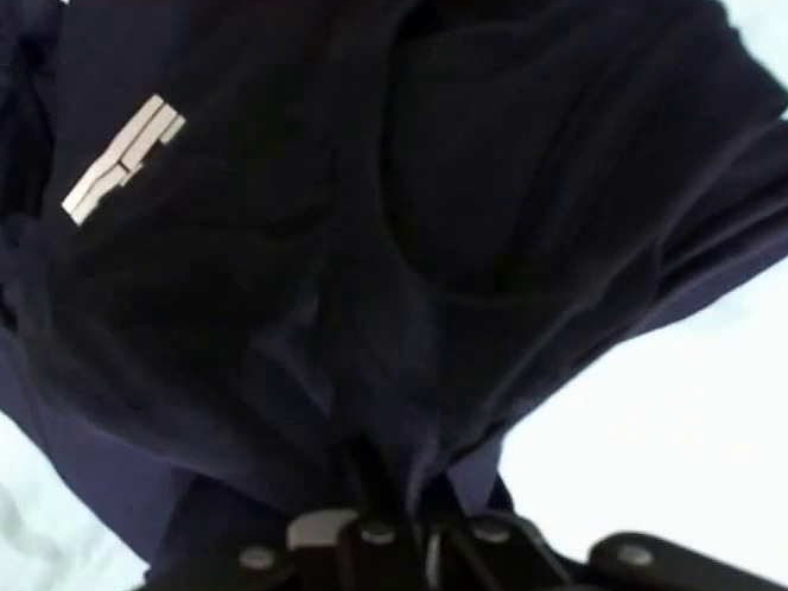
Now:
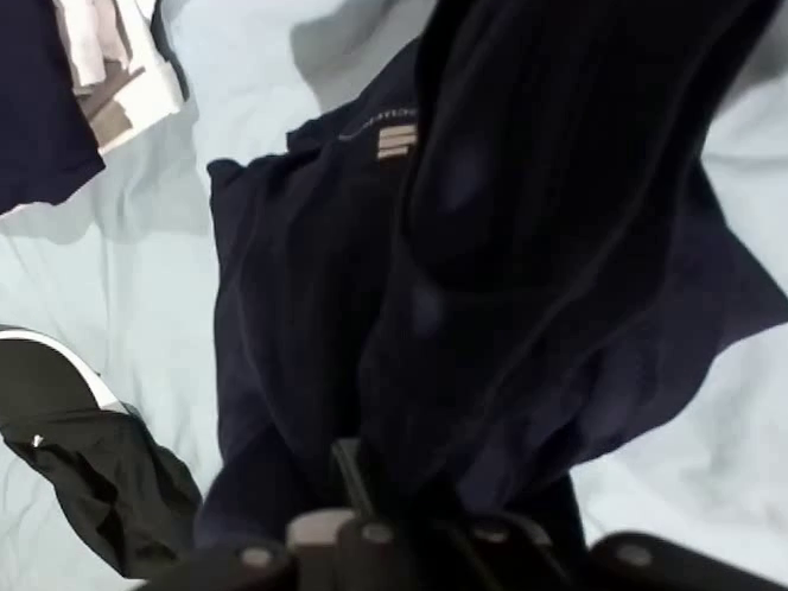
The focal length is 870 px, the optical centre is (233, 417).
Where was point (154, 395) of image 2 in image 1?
hidden
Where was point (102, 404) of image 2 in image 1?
hidden
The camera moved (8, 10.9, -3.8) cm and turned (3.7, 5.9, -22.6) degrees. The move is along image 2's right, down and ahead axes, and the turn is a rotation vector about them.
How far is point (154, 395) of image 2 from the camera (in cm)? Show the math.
Same point in image 1: hidden, so can't triangulate
Depth by eye ≈ 69.7 cm
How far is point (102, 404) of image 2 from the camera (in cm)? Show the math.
Same point in image 1: hidden, so can't triangulate
Depth by eye ≈ 72.1 cm
